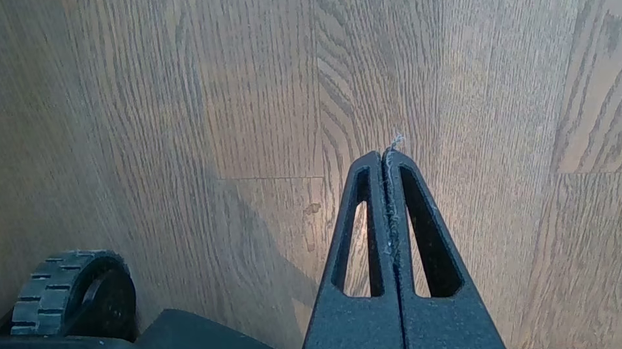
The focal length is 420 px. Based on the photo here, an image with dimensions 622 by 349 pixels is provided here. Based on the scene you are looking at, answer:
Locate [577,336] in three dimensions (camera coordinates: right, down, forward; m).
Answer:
(0.345, 0.210, 0.509)

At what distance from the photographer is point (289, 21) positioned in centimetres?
41.4

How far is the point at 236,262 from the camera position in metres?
0.53

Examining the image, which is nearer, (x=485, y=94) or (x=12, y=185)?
(x=485, y=94)

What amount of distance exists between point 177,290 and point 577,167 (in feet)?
1.66

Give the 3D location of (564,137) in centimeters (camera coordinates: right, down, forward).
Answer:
(26.7, -3.9, 41.8)

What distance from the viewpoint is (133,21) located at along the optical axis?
433 millimetres

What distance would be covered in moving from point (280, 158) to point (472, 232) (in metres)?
0.24

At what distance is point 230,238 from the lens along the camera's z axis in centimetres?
51.9

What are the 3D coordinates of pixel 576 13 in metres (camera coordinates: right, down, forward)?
(0.250, -0.152, 0.375)

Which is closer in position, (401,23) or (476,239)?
(401,23)

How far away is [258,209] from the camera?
1.633 ft

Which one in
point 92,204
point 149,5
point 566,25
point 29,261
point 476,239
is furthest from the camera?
point 29,261

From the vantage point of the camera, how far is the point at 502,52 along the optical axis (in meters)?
0.40

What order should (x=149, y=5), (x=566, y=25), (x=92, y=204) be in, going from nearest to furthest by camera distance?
(x=566, y=25) < (x=149, y=5) < (x=92, y=204)

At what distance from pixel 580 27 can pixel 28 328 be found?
610 mm

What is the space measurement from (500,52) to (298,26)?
19.9 cm

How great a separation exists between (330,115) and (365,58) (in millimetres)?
68

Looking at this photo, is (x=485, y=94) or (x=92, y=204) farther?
(x=92, y=204)

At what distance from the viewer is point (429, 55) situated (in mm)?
407

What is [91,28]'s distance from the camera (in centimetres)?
44.1

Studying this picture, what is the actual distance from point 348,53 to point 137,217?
1.043 feet

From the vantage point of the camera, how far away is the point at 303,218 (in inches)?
19.49
